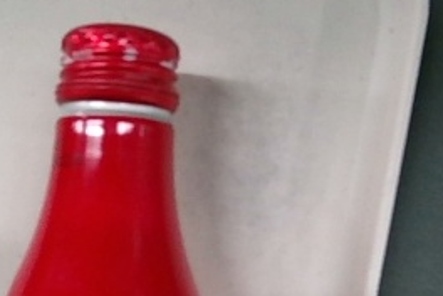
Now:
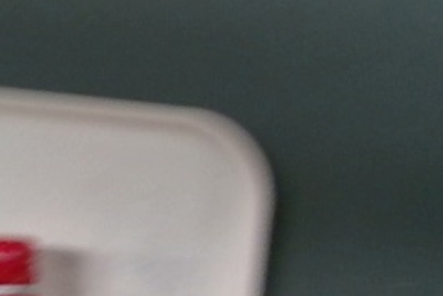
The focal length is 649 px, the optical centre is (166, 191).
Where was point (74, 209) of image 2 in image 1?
[147, 15]
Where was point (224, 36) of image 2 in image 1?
out of view
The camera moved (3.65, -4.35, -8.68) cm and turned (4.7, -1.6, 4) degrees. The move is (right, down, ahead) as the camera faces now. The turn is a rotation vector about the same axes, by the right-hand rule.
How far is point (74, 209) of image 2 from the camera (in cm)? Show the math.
Match in image 1: (147, 15)
Lens distortion: small
Corrected for the turn = (147, 15) rotated by (-4.7, 1.6, -4) degrees = (155, 72)
Parallax in y = 72 - 209 = -137 px
Pixels from centre = 72 - 191 = -119 px
Depth = (focal length · move down - pixels from centre · move ahead) / parallax = (649 · (-4.35) - (-119) · (-8.68)) / (-137) = (-2823.15 - 1032.92) / (-137) = -3856.07 / (-137) = 28.1 cm
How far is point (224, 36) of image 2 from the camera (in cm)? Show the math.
Match in image 1: out of view, so can't triangulate
Estimated depth ≈ 28.5 cm
